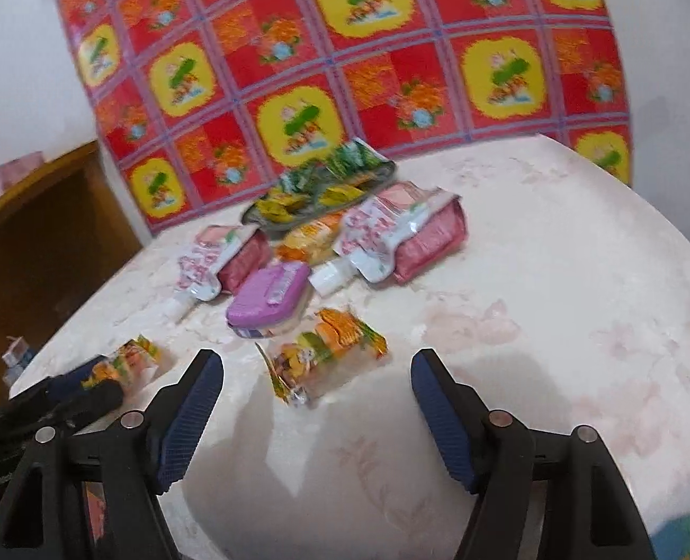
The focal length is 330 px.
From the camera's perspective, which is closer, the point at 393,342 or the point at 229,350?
the point at 393,342

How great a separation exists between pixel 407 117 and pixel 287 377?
373 mm

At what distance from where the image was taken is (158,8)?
0.988 feet

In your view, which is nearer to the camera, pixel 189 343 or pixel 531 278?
pixel 531 278

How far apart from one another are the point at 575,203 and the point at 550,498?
19.0cm

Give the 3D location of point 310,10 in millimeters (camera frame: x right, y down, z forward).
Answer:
(-36, -343, 309)

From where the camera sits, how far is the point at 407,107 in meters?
0.375

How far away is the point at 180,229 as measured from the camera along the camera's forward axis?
1.555 feet

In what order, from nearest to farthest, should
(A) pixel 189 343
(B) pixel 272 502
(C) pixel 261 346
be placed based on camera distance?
(B) pixel 272 502 → (C) pixel 261 346 → (A) pixel 189 343

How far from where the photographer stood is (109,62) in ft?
1.156

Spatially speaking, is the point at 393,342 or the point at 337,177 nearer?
the point at 393,342

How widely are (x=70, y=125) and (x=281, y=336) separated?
674 millimetres

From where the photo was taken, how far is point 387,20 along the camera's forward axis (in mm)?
307

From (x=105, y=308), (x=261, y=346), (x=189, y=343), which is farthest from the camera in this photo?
(x=105, y=308)

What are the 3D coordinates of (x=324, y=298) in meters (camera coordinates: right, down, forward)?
(-0.012, 0.011, 0.194)

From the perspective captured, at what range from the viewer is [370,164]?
13.51 inches

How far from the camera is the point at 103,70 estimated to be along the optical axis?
14.16 inches

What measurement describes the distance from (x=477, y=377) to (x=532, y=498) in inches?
2.14

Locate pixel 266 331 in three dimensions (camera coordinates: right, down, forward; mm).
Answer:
(-44, 29, 178)

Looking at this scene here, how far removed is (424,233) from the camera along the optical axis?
17.2 centimetres

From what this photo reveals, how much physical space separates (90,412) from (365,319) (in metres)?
0.159

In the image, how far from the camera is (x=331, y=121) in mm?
401

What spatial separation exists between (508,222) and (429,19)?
300mm
